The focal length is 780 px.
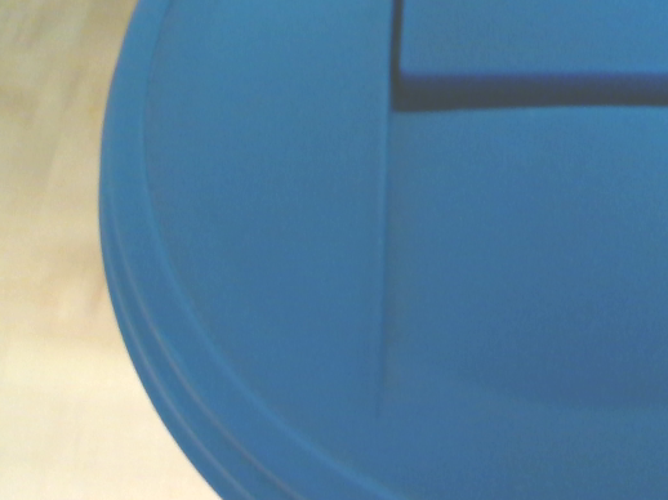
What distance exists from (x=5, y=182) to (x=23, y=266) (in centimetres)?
4.4

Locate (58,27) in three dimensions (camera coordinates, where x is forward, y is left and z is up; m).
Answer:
(0.402, 0.140, 0.114)

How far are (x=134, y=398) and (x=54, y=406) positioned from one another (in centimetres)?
3.4

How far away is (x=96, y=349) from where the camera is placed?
355 millimetres

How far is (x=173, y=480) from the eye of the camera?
13.32 inches

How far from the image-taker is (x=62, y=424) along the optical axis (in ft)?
1.130

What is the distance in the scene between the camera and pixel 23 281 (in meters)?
0.364

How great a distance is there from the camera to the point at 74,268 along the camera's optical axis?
36.6 cm

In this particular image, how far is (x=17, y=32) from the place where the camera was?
40.1 centimetres

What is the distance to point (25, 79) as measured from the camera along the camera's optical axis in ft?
1.290

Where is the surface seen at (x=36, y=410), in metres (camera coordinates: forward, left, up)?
(0.346, 0.130, -0.070)

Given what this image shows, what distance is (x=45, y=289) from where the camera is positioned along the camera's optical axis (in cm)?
36.3

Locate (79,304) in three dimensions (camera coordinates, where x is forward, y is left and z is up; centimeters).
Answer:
(36.1, 11.7, -2.5)

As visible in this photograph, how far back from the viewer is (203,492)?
0.337m
